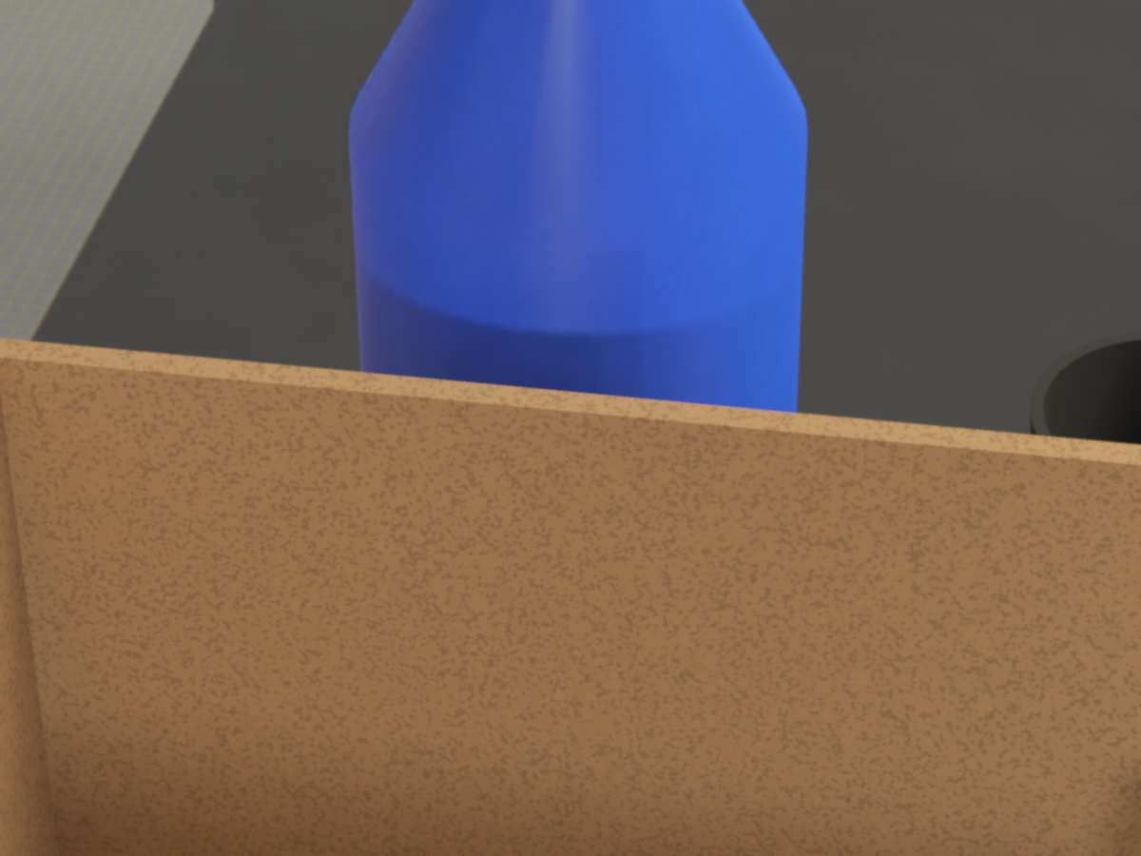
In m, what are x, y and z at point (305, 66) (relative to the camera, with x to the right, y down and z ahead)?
(-0.084, -0.115, 1.157)

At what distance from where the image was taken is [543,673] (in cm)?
68.8

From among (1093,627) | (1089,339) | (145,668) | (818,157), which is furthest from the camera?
(818,157)

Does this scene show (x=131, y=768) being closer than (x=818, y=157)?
Yes

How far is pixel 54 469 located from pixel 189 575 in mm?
33

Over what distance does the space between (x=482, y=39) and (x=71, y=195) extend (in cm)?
216.9

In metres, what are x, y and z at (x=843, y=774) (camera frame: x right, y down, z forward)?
(0.052, 0.066, 0.691)

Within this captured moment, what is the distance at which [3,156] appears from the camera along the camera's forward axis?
2844 millimetres

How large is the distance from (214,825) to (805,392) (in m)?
0.34

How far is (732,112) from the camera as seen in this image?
0.68 metres

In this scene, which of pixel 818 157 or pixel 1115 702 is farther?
pixel 818 157

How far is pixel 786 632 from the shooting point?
67.2 cm

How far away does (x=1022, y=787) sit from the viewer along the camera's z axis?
2.250 ft

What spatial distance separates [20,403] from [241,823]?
10.6 centimetres

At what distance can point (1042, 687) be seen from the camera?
67.0 cm

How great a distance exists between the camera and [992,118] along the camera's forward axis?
1130 mm

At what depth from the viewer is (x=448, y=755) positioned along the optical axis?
0.70m

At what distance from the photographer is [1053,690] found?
0.67m

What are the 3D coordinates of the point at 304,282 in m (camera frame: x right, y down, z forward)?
(-0.077, -0.042, 1.063)

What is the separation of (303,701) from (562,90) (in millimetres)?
131

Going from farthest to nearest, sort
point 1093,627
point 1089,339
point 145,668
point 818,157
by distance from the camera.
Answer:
point 818,157
point 1089,339
point 145,668
point 1093,627

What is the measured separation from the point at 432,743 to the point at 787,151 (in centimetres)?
13.2
